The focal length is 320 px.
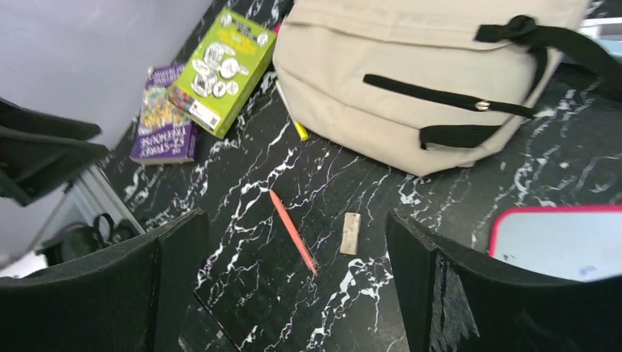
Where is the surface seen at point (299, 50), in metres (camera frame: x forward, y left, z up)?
(0.482, 0.018, 0.195)

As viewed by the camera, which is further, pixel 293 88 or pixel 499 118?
pixel 293 88

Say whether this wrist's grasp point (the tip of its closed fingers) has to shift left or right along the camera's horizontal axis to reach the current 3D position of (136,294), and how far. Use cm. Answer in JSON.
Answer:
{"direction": "left", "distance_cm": 4.0}

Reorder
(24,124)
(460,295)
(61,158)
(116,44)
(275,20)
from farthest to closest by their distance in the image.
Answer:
(116,44)
(275,20)
(24,124)
(61,158)
(460,295)

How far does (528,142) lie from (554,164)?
0.04m

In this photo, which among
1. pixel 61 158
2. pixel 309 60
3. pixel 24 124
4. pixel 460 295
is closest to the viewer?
pixel 460 295

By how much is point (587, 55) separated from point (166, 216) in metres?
0.64

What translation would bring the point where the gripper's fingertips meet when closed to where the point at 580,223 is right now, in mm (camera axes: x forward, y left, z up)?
(124, -241, -21)

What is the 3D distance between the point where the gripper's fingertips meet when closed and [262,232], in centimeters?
35.2

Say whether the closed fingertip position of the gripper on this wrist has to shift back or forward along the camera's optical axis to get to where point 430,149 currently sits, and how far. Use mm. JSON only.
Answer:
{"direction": "forward", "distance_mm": 221}

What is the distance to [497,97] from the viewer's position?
13.79 inches

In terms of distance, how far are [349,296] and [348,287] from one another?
0.01 metres

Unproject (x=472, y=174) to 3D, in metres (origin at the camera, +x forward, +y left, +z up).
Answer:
(0.388, -0.197, 0.005)

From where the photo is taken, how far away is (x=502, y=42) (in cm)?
36.5

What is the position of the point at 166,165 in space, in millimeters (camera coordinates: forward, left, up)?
(610, 279, 27)

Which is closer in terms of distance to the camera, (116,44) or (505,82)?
(505,82)

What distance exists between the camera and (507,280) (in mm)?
62

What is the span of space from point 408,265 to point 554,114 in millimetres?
370

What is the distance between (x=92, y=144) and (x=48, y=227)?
1.899ft

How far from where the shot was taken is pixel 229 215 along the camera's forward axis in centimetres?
52.1

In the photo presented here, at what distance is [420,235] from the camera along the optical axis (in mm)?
106

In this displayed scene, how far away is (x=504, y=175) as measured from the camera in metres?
0.37

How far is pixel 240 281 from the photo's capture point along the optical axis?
19.07 inches

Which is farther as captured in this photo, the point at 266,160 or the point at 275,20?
the point at 275,20

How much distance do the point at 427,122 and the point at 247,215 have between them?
0.30 m

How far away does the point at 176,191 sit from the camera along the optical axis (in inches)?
22.97

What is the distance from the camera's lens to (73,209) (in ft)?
2.30
